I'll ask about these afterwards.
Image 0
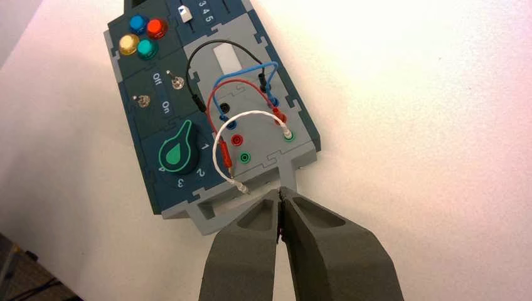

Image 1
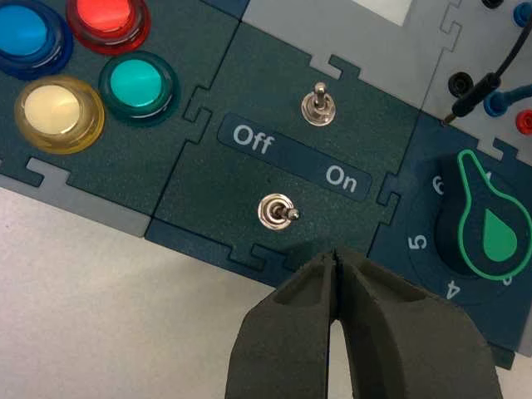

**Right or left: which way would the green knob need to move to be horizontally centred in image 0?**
Right.

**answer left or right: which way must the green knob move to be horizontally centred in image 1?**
Left.

